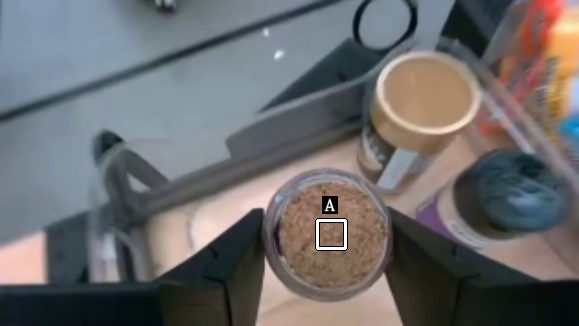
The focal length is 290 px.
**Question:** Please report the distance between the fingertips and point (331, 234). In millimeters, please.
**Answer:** 25

